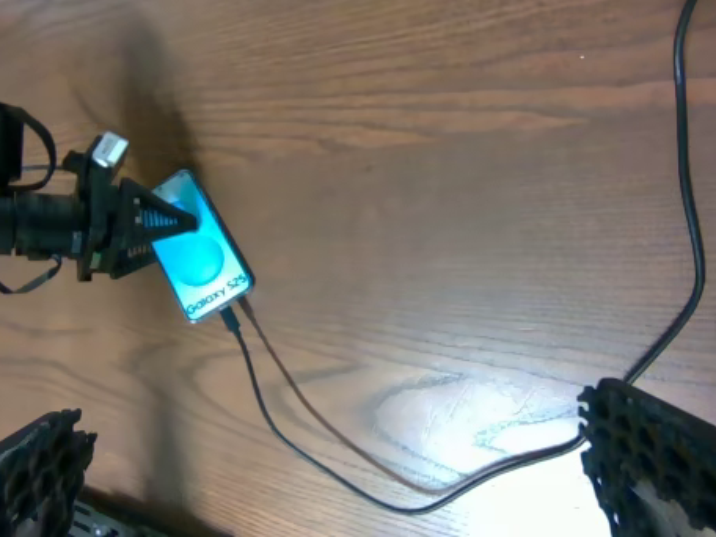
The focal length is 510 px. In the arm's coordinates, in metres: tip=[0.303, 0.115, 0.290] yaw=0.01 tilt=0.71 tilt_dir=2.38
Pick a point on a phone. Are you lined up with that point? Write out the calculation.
Phone: at (201, 261)
Spot straight below the gripper: (546, 318)
Gap right in the picture ≈ -0.304 m
Gap up in the picture ≈ 0.042 m
Picture right, in the arm's axes = (cos(yaw), sin(yaw)) = (cos(0.01), sin(0.01)) = (1.000, 0.010)
Picture up, in the arm's axes = (-sin(yaw), cos(yaw)) = (-0.010, 1.000)
Move = gap right × picture right + gap up × picture up = -0.304 × (1.000, 0.010) + 0.042 × (-0.010, 1.000) = (-0.304, 0.039) m
Target = tip + move = (0.303, 0.115) + (-0.304, 0.039) = (-0.001, 0.154) m
Length of the move = √((-0.304)² + 0.039²) = 0.306 m
Lined up (within 0.02 m)? 0.306 ≥ 0.02, so no
